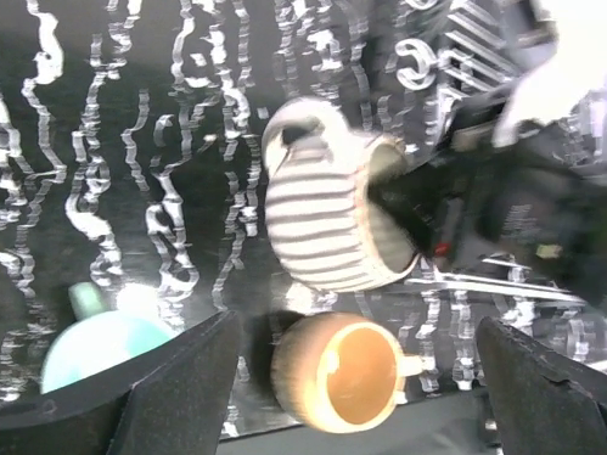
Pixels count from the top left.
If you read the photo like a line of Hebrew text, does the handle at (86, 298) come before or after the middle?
After
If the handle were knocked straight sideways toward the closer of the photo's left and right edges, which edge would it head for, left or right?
Left
